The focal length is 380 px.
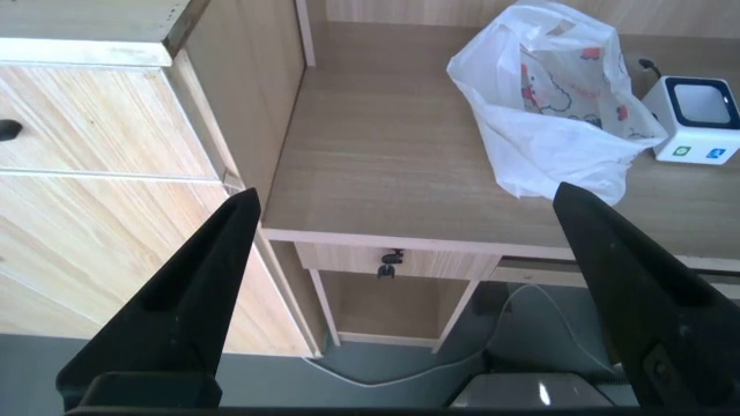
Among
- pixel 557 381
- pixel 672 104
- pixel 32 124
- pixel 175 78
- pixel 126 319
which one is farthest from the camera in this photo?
pixel 557 381

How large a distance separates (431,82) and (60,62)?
48.6 cm

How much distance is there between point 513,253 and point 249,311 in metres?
0.464

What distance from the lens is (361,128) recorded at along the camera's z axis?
1.850 ft

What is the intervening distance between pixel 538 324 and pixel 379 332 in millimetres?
463

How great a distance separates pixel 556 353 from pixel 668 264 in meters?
1.106

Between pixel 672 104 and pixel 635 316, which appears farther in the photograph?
pixel 672 104

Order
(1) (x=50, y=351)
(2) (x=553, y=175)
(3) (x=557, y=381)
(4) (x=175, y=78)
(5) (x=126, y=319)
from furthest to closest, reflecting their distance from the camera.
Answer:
(1) (x=50, y=351)
(3) (x=557, y=381)
(2) (x=553, y=175)
(4) (x=175, y=78)
(5) (x=126, y=319)

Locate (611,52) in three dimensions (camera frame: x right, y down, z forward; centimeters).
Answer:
(34.7, -23.2, 54.9)

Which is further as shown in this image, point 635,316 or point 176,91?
point 176,91

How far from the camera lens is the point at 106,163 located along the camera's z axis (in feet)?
1.199

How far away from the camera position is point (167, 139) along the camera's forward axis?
0.330 meters

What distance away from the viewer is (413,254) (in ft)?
1.688

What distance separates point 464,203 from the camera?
0.490 m

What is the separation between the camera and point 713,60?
0.655 meters

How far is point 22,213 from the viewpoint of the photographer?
45.6 cm

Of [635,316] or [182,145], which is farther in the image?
[182,145]

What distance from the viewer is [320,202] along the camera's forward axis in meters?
0.491

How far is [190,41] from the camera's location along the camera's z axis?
28.3 cm

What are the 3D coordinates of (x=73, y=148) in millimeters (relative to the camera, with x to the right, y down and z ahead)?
(-265, -61, 350)

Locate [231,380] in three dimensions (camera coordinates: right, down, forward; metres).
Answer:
(-0.355, 0.434, 1.020)

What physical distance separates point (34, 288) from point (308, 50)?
62.2 cm

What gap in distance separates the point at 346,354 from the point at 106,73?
92.0cm
